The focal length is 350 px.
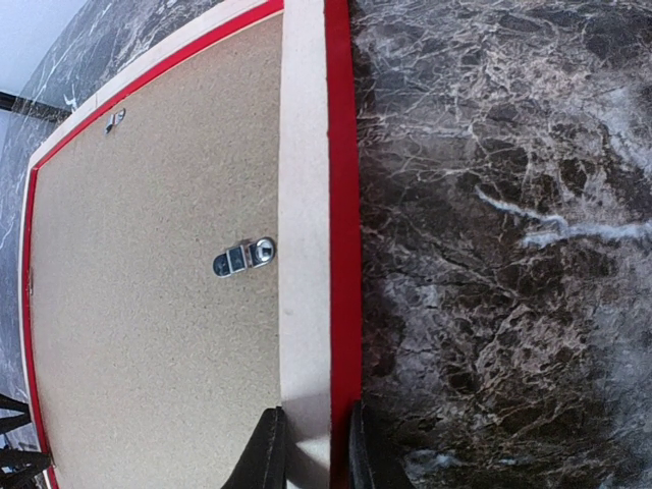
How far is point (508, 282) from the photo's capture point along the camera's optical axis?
8.2cm

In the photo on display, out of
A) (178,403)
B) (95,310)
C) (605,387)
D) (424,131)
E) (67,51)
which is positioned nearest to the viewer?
(605,387)

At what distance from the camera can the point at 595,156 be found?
70 mm

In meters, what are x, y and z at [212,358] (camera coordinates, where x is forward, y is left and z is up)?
(0.119, 0.038, -0.041)

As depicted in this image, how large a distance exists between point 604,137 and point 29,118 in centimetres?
61.4

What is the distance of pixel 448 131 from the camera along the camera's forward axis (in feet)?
0.303

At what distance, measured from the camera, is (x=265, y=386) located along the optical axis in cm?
10.7

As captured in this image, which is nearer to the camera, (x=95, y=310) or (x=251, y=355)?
(x=251, y=355)

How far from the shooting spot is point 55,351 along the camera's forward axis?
20.5 centimetres

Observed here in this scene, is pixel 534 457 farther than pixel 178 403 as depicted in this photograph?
No

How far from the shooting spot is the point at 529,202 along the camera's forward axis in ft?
0.262

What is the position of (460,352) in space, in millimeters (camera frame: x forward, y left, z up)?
(86, -39, -29)

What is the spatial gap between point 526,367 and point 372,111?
8.8cm

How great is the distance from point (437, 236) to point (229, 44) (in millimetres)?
115

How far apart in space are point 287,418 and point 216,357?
0.042m

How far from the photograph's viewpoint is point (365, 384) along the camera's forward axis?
0.326 feet

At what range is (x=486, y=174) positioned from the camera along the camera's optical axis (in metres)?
0.086

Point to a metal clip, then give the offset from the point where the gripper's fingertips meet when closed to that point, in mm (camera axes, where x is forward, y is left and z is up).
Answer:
(245, 256), offset (19, 24, 48)
